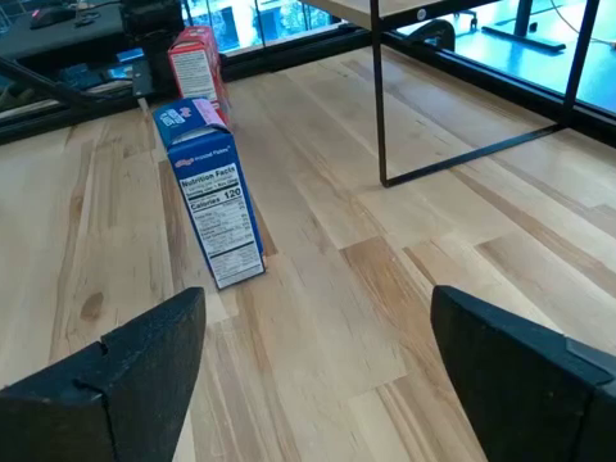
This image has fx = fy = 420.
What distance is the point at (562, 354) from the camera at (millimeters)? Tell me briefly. The distance from the camera to the point at (562, 354) is 70 mm.
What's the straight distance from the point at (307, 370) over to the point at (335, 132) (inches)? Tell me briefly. The Euclidean distance from the point at (307, 370) to the point at (335, 132) measures 12.3 in.
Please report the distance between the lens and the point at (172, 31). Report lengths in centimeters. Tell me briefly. In camera coordinates, the point at (172, 31) has a depth of 62.2 cm.
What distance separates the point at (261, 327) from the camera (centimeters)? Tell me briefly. Along the camera's viewing axis, the point at (261, 327) is 28.4 cm out.
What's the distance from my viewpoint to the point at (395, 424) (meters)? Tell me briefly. From where the picture was taken, the point at (395, 424) is about 0.224 m away.
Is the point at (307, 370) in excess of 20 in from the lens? no
